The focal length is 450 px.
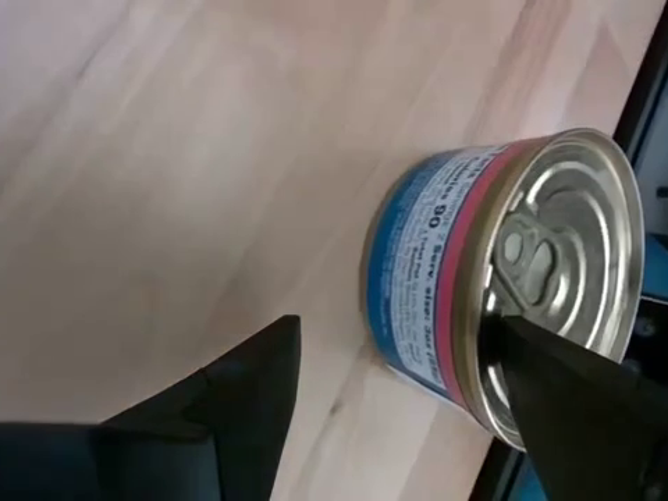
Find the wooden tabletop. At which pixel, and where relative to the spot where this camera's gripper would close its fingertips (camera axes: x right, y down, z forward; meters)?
(134, 181), offset (-0.053, -0.034, -0.017)

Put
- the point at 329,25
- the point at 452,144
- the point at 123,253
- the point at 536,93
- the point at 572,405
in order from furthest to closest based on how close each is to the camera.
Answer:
the point at 536,93, the point at 452,144, the point at 329,25, the point at 123,253, the point at 572,405

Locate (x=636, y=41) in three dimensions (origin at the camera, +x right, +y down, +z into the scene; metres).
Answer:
(0.147, -0.102, 0.215)

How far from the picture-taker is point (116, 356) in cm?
9.5

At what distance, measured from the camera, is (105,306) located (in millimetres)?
92

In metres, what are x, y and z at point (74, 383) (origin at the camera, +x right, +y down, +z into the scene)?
(-0.052, 0.027, 0.091)

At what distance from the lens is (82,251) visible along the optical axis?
0.088 m

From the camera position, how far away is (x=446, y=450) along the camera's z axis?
169 millimetres

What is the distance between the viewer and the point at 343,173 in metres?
0.122

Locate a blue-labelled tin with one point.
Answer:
[507,272]

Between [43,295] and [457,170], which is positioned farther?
[457,170]

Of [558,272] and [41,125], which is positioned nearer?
[41,125]

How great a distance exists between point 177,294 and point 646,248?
55.8cm

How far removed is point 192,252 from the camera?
0.101 meters

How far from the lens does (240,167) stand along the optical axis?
0.105m

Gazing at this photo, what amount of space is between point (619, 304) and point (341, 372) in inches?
3.44

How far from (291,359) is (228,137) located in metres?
0.052

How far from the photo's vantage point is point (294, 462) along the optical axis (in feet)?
0.415

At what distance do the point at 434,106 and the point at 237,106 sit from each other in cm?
6.6
